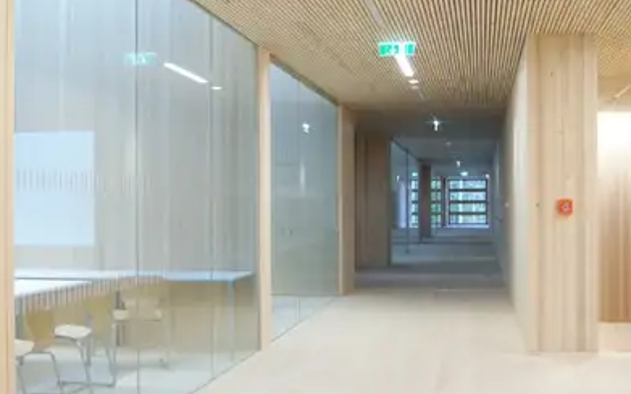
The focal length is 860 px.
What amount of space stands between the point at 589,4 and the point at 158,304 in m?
4.04

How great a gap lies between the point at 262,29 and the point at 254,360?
3008mm

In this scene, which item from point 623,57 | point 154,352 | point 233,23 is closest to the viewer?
point 154,352

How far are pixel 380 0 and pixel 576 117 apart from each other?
2.62 m

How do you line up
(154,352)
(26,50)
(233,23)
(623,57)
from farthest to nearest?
(623,57)
(233,23)
(154,352)
(26,50)

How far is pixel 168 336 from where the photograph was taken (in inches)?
240

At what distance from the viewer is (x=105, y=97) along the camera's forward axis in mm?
5074

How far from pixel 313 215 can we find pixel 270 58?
295cm

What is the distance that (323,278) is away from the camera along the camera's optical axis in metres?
12.1

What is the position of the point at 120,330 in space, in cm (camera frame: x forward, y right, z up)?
(529, -120, -82)

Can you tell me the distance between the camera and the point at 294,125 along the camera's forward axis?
34.3 feet

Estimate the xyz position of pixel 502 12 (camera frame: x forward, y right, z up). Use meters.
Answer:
(7.11, 1.54, 1.52)

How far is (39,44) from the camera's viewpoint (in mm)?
4364

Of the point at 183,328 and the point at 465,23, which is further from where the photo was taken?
the point at 465,23

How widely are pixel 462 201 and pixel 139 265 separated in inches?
1626

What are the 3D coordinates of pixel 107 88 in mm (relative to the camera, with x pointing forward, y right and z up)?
(5094, -1226, 641)

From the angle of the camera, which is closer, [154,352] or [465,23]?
[154,352]

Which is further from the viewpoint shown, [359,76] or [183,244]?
[359,76]

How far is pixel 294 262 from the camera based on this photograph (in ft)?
33.6

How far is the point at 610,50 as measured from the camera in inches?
347

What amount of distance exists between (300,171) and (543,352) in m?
3.83

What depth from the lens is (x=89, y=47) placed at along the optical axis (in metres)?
4.90

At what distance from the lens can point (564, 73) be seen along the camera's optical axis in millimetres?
8160
